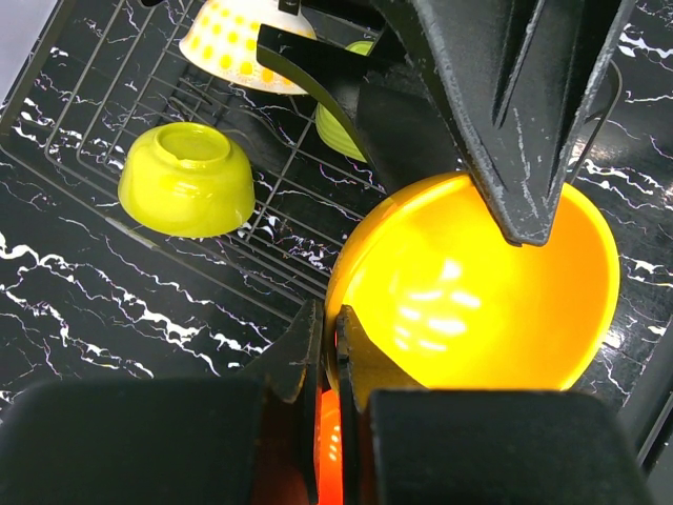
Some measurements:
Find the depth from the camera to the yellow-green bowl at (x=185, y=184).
30.4 cm
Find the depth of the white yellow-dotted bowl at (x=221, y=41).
29.8 cm
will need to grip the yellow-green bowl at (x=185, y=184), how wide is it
10.0 cm
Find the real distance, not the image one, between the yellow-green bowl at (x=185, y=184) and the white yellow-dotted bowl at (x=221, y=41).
10.8 cm
